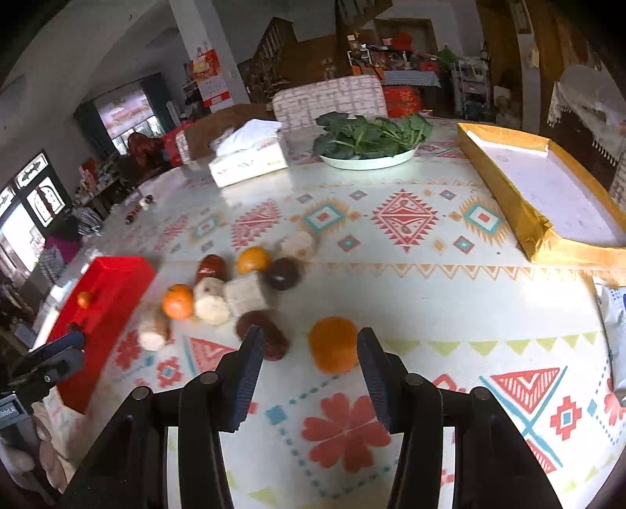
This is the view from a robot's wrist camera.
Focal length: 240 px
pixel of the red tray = 114,274
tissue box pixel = 247,157
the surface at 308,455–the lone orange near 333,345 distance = 2.9 inches
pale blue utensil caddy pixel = no pale blue utensil caddy in this image
